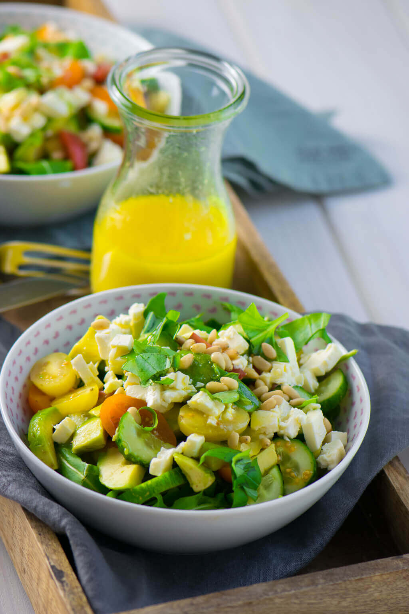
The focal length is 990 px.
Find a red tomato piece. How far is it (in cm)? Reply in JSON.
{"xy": [75, 149], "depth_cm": 62.9}
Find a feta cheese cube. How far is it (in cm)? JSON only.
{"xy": [314, 429], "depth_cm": 43.3}
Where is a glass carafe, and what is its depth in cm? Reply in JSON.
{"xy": [168, 173], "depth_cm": 52.4}
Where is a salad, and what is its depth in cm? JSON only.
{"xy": [192, 408], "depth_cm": 42.5}
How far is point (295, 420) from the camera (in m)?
0.433
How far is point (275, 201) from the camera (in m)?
0.728
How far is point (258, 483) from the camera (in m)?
0.411
